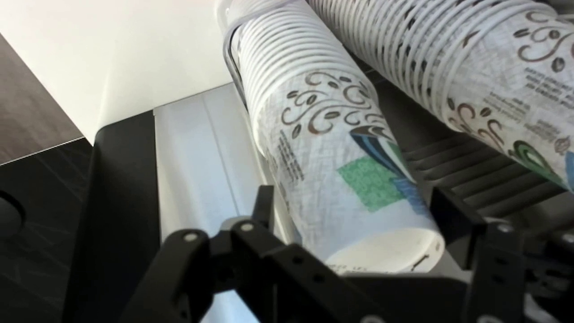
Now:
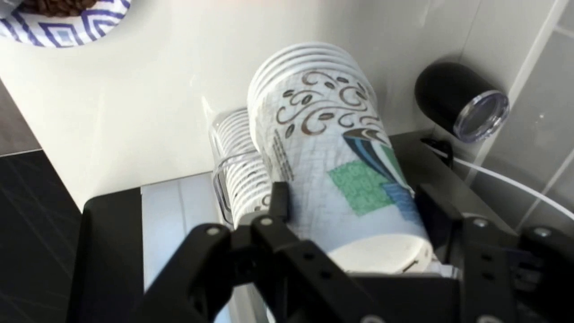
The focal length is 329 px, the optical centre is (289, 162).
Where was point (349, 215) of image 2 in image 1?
moved
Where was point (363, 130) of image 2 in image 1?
moved
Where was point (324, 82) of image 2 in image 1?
moved
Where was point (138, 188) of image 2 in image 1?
[150, 111]
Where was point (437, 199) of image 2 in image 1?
on the gripper
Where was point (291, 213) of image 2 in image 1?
moved
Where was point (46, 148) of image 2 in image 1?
[30, 62]
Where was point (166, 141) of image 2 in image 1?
[170, 41]
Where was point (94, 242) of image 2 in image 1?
[104, 170]
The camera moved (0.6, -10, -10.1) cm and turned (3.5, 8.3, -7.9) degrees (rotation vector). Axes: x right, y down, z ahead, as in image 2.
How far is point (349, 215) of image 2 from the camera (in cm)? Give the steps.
Same point in image 1: it moved, so can't triangulate
Estimated depth ≈ 13.2 cm
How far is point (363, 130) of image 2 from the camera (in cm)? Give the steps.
Same point in image 1: it moved, so can't triangulate
Estimated depth ≈ 15.9 cm
